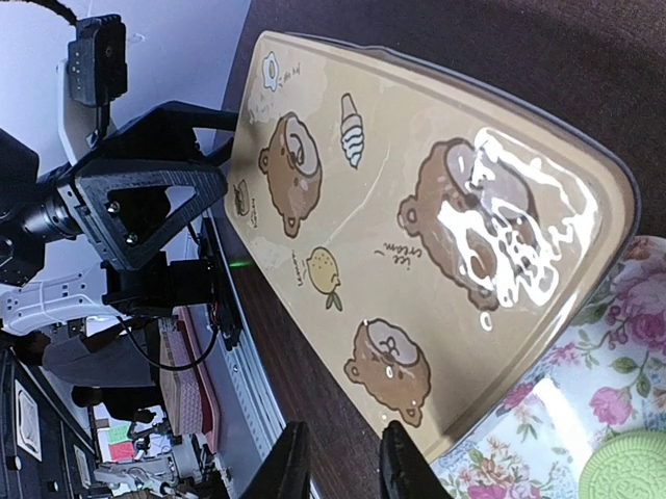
The front-to-back separation from pixel (x=526, y=64) back to pixel (x=190, y=200) is 6 cm.
The depth of pixel (x=257, y=402) is 39 cm.
The nearer to the camera, of pixel (x=414, y=183) and pixel (x=260, y=310), is pixel (x=414, y=183).
